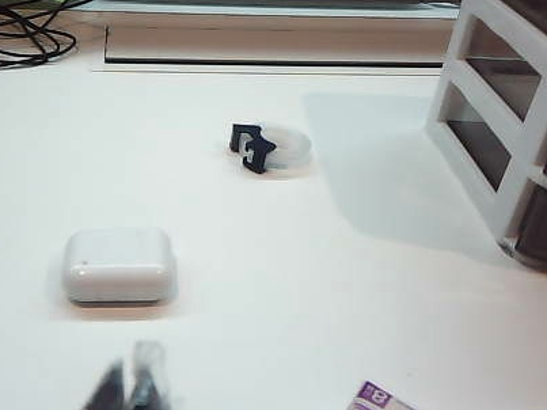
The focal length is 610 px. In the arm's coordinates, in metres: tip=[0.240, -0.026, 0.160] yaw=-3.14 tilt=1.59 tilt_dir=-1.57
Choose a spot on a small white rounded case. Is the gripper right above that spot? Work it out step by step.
Small white rounded case: pixel (120, 265)
Where the gripper would land: below the picture
Offset right in the picture: about -0.023 m
Offset up in the picture: about 0.175 m
Picture right, in the arm's axes = (cos(yaw), sin(yaw)) = (cos(-3.14), sin(-3.14)) = (-1.000, -0.002)
Picture up, in the arm's axes = (-sin(yaw), cos(yaw)) = (0.002, -1.000)
Move = offset right * picture right + offset up * picture up = -0.023 * (-1.000, -0.002) + 0.175 * (0.002, -1.000) = (0.023, -0.175) m
New position = tip + move = (0.240, -0.026) + (0.023, -0.175) = (0.263, -0.201) m
Distance to move = sqrt(0.023^2 + (-0.175)^2) = 0.177 m
Lined up (within 0.02 m)? 0.177 >= 0.02, so no
